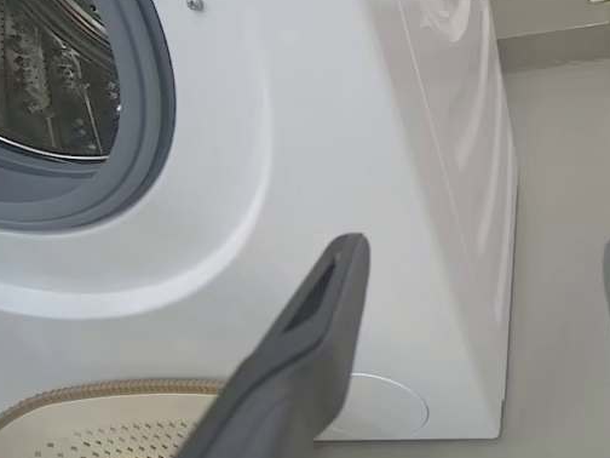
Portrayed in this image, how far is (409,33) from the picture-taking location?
0.346 m

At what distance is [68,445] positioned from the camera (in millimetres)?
640

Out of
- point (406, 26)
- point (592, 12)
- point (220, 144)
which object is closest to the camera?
point (406, 26)

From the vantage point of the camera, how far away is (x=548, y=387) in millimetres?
562

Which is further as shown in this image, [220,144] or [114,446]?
[114,446]

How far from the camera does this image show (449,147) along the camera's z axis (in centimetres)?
41.3

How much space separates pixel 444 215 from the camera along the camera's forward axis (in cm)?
39.5

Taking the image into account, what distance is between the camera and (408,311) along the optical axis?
0.434 m

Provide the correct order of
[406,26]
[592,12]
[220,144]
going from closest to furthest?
1. [406,26]
2. [220,144]
3. [592,12]

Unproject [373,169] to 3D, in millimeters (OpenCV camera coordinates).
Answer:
(40, -35, 356)

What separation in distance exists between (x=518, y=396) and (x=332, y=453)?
18.5cm

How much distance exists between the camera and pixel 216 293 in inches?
18.85

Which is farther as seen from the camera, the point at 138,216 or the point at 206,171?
the point at 138,216

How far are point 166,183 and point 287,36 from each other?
0.167m

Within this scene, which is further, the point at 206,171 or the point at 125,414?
the point at 125,414

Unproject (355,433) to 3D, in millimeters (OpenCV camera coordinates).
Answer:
(47, 181, 565)

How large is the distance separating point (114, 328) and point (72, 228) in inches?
3.63

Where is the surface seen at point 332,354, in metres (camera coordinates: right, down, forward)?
(0.004, 0.018, 0.089)

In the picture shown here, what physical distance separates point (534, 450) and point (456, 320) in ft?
0.618

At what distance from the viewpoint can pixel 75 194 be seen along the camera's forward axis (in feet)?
1.560

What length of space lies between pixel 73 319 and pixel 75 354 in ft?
0.171

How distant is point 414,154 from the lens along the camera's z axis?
34.8cm

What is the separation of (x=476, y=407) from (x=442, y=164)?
0.727 ft
